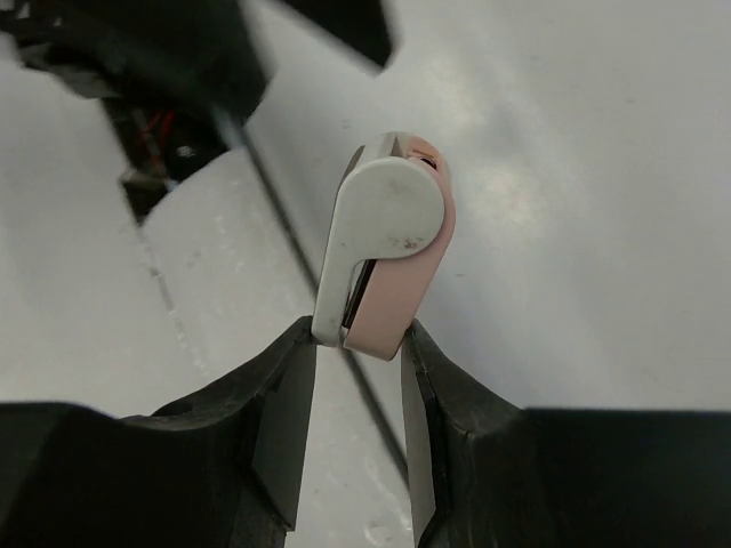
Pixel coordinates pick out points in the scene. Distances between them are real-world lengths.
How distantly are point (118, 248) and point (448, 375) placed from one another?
18.69 inches

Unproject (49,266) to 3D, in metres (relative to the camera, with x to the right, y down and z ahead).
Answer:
(-0.368, -0.005, 0.500)

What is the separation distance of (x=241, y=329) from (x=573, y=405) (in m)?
0.294

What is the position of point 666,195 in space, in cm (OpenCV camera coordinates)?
(20.9, -5.4, 31.9)

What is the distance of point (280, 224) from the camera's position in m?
0.409

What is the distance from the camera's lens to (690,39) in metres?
0.315

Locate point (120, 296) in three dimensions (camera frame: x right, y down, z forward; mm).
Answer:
(-270, 27, 471)

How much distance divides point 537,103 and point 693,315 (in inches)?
7.59

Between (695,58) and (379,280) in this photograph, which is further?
(695,58)

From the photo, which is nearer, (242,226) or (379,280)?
(379,280)

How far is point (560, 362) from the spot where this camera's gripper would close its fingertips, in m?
0.246

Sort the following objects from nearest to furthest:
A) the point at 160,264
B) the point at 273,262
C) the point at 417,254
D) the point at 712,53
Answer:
the point at 417,254, the point at 712,53, the point at 273,262, the point at 160,264

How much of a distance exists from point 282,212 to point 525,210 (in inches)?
8.35

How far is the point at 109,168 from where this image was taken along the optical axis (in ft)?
1.555

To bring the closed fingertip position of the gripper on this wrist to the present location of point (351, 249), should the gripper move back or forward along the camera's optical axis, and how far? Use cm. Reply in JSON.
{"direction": "back", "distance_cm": 3.2}

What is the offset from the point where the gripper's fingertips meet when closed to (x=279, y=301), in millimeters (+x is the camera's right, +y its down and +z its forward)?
(-82, 9, 261)

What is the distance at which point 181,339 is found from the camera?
1.465 ft

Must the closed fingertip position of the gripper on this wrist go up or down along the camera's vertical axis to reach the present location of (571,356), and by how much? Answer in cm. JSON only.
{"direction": "down", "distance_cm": 4.6}

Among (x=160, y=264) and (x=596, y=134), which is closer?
(x=596, y=134)

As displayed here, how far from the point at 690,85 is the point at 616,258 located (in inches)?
5.20

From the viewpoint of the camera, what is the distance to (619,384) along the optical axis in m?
0.328

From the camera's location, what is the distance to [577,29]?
33.6 centimetres

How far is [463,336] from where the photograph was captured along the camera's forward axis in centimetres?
36.2

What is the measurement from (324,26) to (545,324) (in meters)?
0.269

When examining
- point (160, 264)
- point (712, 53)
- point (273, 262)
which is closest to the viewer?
point (712, 53)

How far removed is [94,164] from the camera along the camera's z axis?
1.574 feet

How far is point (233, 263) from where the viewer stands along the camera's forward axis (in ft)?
1.396
